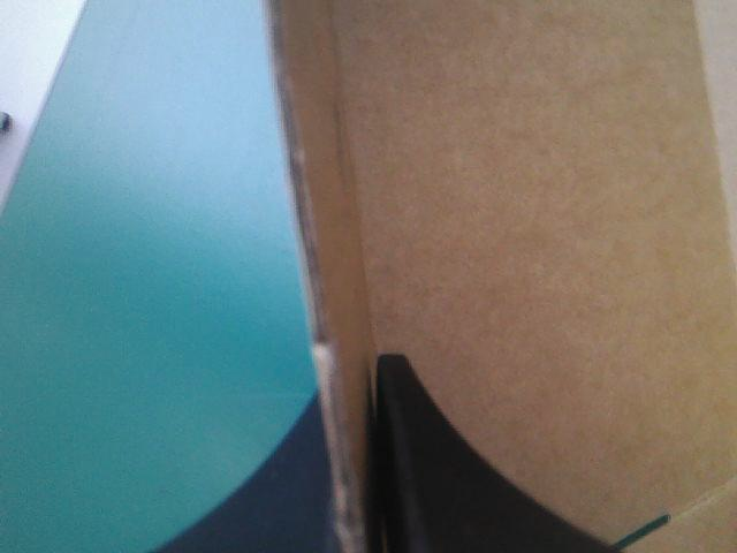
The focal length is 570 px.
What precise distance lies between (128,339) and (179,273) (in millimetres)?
59

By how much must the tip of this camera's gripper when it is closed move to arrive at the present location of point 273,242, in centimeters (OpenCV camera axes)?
(-5.8, -3.5, 23.6)

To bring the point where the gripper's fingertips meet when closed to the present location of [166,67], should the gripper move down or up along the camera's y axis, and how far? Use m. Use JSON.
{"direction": "up", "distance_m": 0.160}

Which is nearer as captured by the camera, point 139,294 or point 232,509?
point 232,509

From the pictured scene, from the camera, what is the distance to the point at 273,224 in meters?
0.358

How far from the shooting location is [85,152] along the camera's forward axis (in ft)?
1.392

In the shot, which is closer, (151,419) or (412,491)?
(412,491)

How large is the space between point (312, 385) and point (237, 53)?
0.224 metres

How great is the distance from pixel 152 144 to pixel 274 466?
1.202 ft

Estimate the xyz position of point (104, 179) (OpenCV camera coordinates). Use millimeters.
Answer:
(-187, -50, 414)

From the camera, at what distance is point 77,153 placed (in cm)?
42.7

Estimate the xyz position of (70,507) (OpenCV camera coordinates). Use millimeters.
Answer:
(-199, 176, 390)

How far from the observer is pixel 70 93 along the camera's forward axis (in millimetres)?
437

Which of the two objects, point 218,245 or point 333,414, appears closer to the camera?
point 333,414

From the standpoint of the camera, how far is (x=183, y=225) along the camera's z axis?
38.3 cm

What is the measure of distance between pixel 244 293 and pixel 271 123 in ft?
0.362

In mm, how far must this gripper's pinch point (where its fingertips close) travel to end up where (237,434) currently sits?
255

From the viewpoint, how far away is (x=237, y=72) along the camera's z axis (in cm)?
38.3

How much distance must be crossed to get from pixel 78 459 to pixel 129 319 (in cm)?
10.2

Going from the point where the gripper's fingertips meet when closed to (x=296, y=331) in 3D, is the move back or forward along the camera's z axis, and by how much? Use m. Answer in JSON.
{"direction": "forward", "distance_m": 0.222}

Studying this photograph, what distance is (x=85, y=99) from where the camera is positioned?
0.430m

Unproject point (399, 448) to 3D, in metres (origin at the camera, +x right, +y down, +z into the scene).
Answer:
(0.005, 0.029, 0.082)

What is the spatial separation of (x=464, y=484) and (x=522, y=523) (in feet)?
0.034

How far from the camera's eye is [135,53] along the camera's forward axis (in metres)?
0.418

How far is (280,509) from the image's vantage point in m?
0.066
